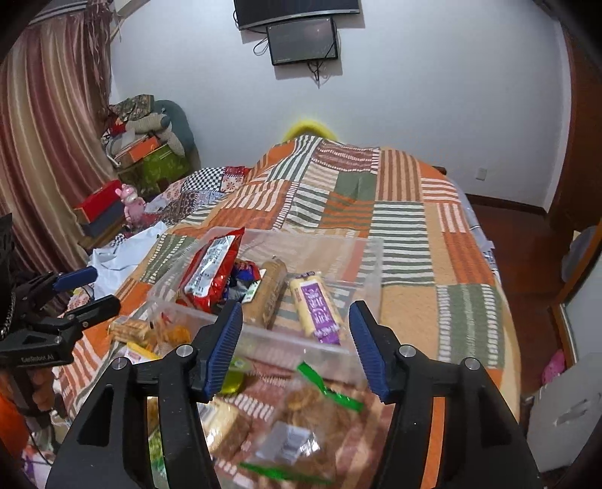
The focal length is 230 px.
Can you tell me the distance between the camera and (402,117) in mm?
1159

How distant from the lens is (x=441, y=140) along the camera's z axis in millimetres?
1171

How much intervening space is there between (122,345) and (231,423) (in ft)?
0.749

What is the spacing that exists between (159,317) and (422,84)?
1586 mm

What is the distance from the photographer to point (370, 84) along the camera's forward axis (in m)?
1.070

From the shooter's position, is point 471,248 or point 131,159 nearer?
point 471,248

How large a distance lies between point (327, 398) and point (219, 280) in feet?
0.556

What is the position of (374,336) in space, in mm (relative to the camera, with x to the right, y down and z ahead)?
(33, 35, 86)

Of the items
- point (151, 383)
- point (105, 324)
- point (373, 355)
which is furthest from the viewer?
point (105, 324)

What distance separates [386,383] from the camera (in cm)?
6.4

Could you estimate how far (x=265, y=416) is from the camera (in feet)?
0.600

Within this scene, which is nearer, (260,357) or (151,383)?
(151,383)

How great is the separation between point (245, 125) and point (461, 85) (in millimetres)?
1476

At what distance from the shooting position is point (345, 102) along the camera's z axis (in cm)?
119.2

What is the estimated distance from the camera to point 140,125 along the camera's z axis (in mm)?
1265

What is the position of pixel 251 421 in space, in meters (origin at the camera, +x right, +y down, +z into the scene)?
(-0.041, 0.166, 0.179)

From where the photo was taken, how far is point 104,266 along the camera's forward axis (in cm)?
61.6
